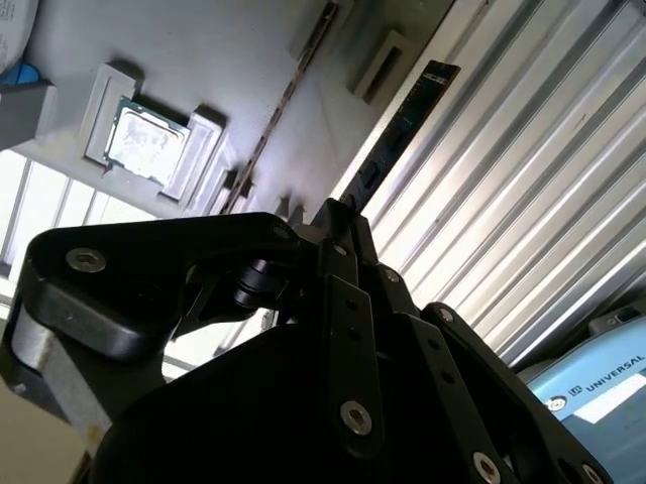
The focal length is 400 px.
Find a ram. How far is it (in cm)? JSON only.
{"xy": [397, 131], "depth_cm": 14.3}
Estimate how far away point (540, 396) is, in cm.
29.5
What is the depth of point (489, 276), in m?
0.286
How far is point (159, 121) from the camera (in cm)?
20.7
